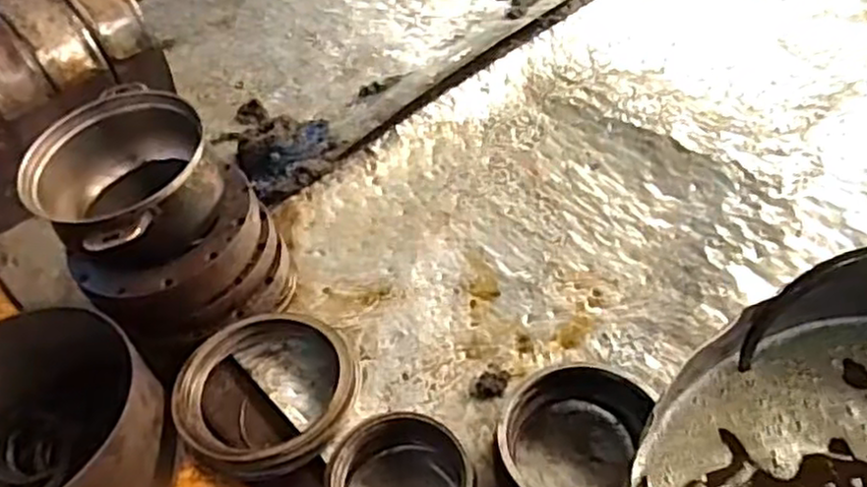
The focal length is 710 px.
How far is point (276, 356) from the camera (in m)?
0.828
